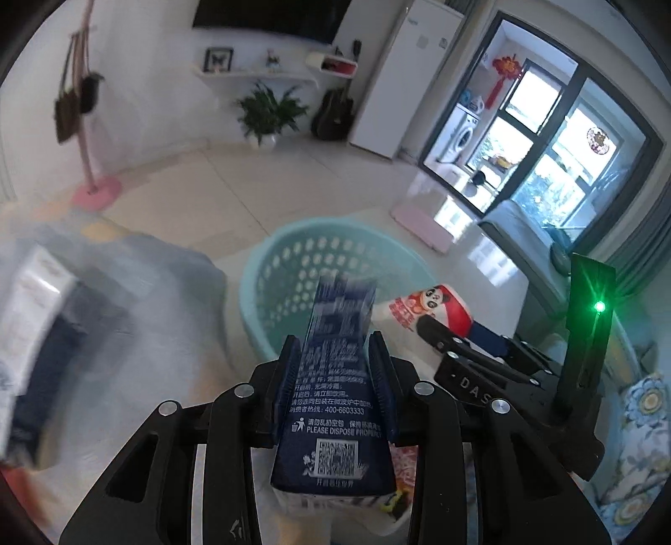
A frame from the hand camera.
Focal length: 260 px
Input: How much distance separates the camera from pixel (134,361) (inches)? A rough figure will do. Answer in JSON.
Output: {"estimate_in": 4}
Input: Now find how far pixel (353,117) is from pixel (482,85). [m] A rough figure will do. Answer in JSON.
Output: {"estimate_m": 2.13}
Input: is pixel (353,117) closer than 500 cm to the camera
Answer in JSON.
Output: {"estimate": true}
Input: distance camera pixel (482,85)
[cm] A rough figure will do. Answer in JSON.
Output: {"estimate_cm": 229}
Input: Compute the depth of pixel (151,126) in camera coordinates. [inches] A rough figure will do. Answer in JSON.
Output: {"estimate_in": 42}
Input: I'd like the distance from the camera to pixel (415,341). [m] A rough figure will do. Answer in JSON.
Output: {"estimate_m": 0.19}
